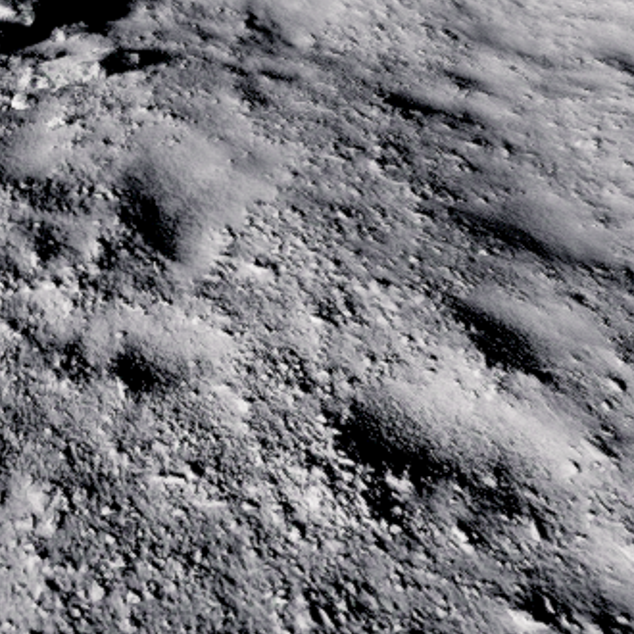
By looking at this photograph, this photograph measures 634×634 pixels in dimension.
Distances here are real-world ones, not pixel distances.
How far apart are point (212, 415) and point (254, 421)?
222mm

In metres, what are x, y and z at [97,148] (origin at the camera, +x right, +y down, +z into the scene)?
(-1.85, -1.40, 4.98)

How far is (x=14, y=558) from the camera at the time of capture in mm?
2461

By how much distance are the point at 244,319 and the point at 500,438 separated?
1521 millimetres

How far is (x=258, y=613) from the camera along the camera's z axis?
2375 millimetres

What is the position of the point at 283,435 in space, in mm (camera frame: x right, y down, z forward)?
(-182, 593, 3056)

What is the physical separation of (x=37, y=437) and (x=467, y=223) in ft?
10.6

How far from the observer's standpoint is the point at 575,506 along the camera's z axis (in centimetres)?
286

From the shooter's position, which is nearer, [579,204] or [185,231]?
[185,231]

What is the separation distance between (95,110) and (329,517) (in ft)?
14.4

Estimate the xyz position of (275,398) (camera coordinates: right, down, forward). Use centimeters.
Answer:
(-23, 43, 322)

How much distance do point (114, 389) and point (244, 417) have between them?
744mm

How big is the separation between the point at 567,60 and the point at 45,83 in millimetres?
5744

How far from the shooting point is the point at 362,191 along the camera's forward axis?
4763 millimetres

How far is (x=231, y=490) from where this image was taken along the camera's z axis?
2.82 m

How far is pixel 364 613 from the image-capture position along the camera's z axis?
2419 millimetres

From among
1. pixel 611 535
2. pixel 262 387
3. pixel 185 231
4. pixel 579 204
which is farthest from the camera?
pixel 579 204

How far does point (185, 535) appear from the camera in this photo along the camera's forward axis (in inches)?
103

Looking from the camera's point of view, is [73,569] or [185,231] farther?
[185,231]

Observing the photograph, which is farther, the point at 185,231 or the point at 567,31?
the point at 567,31

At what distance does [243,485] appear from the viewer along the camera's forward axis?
9.34 feet

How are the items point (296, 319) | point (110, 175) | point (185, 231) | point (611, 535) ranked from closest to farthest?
point (611, 535), point (296, 319), point (185, 231), point (110, 175)

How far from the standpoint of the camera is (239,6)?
25.3 feet
